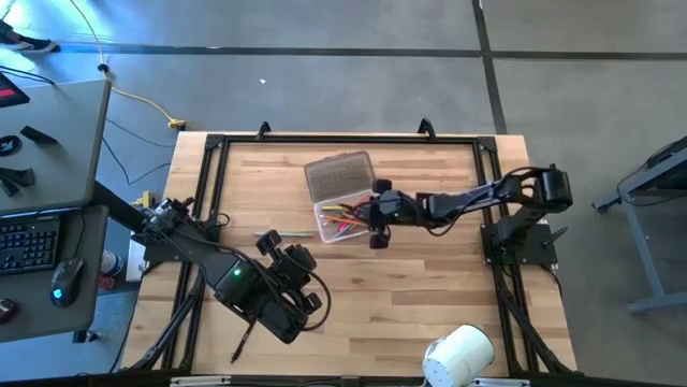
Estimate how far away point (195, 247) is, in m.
0.562
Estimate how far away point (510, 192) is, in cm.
68.9
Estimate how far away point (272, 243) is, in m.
0.675
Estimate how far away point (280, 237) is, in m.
0.688
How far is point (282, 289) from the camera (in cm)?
61.8
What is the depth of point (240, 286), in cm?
51.9
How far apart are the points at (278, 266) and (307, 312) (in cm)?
10.8
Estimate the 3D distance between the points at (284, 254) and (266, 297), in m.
0.093
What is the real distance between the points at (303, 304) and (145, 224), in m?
0.340
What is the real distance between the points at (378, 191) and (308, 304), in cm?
37.9
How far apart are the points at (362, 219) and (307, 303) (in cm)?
36.4
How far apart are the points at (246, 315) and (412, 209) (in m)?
0.449
